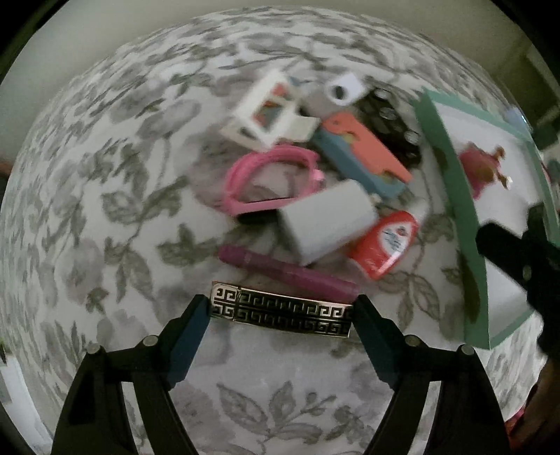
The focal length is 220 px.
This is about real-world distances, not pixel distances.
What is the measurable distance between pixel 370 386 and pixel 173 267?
0.157 metres

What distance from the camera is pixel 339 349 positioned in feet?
0.389

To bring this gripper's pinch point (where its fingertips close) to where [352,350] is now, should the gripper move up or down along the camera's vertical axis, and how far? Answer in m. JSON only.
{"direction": "down", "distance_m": 0.035}

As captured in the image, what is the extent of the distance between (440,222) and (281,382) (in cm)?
16.0

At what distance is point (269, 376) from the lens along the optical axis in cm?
11.7

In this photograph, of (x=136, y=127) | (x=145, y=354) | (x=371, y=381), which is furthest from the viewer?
(x=136, y=127)

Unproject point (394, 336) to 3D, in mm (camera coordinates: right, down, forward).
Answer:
(46, 38, 71)

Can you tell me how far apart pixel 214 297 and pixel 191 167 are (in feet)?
0.318

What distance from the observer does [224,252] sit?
0.124 metres

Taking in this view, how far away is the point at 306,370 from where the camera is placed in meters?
0.117

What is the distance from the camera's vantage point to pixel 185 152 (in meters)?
0.148

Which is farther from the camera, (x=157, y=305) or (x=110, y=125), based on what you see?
(x=110, y=125)

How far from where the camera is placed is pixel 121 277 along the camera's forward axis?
0.435 feet

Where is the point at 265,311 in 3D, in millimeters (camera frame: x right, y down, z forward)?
(-7, 36, 107)

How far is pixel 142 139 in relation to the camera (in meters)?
0.154

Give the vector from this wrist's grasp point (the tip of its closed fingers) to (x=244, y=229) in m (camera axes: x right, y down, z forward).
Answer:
(-0.022, -0.042, 0.004)

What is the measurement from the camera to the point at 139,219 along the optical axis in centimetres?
14.0

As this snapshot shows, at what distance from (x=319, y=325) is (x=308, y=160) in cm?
9.7

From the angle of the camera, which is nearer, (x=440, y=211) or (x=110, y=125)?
(x=440, y=211)

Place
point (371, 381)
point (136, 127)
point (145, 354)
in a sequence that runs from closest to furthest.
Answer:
point (145, 354) < point (371, 381) < point (136, 127)

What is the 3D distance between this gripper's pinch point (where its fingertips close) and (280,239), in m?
0.036

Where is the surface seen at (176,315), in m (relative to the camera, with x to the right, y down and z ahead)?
(-0.069, 0.050, 0.126)

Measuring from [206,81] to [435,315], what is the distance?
0.933 feet

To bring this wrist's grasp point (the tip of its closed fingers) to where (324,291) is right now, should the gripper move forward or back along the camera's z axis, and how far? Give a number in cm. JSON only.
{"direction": "back", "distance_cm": 1.8}

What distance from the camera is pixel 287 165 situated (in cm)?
14.1

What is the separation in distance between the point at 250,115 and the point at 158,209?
0.306ft

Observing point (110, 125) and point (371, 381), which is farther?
point (110, 125)
